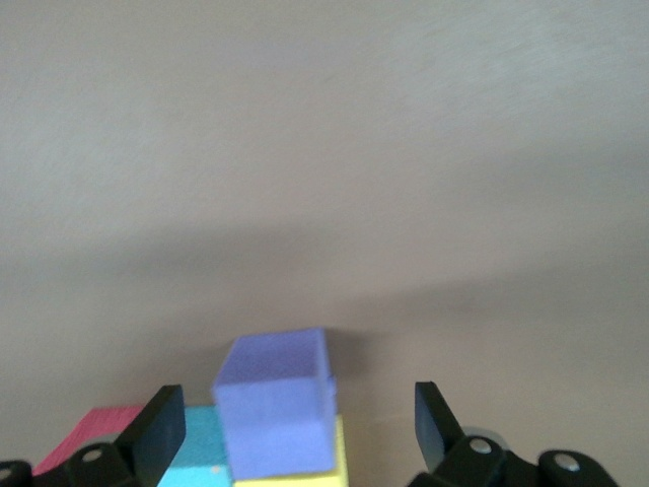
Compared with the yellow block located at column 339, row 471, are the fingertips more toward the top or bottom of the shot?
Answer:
The fingertips are closer to the top edge than the yellow block located at column 339, row 471.
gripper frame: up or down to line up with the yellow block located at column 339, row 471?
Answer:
Go down.
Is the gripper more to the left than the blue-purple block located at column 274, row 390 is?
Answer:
no
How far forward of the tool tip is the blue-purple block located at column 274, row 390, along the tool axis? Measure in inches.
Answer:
Something like 1.6in.
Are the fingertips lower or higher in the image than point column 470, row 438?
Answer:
In the image, the fingertips appear higher than point column 470, row 438.
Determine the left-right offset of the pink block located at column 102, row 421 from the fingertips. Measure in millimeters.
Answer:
Should be 146mm to the left.
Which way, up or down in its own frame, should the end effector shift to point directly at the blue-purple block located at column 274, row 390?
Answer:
Move the gripper down.
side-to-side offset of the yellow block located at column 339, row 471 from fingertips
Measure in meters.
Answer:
Something like 0.018m to the right.
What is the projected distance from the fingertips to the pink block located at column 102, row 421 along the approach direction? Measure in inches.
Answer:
I'd say 4.0in.
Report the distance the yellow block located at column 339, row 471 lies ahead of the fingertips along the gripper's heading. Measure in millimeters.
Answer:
About 54mm.
